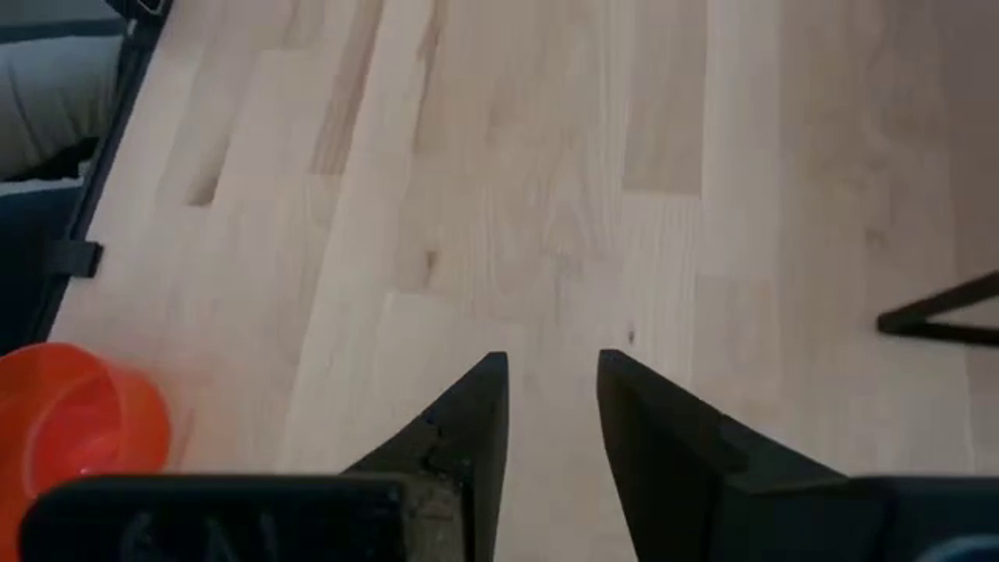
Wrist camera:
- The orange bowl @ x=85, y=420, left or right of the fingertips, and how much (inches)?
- Just about 10.8 inches to the left.
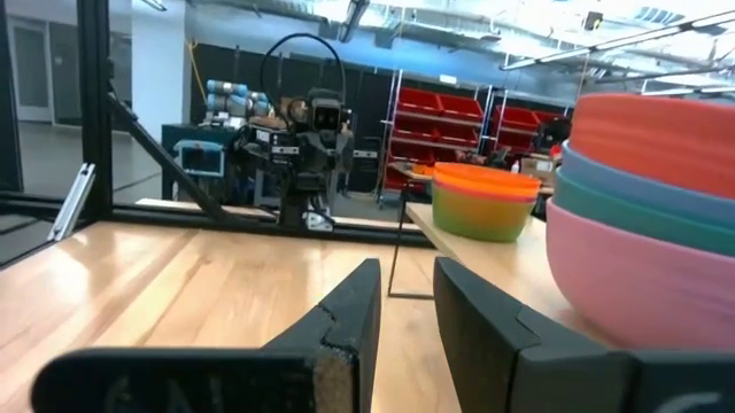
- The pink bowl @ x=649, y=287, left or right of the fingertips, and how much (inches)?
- Just about 5.0 inches to the right.
